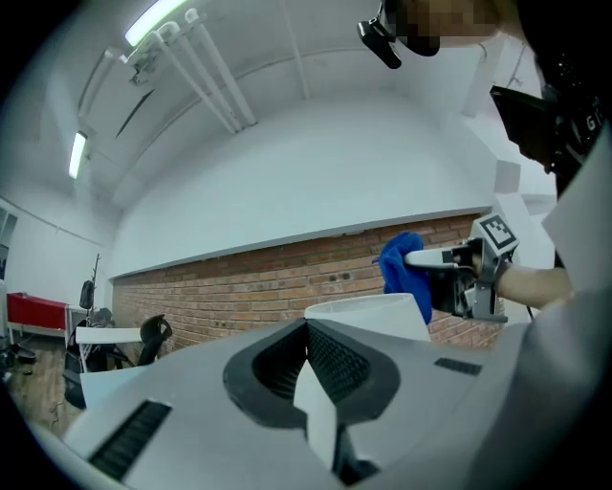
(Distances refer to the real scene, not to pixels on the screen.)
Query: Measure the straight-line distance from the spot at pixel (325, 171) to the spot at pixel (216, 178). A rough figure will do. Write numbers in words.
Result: ninety-three centimetres
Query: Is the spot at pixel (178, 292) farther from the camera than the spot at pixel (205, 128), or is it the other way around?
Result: the spot at pixel (205, 128)
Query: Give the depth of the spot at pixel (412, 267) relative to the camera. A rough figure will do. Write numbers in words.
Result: twenty centimetres
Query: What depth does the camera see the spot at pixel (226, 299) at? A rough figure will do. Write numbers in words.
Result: eighty-seven centimetres
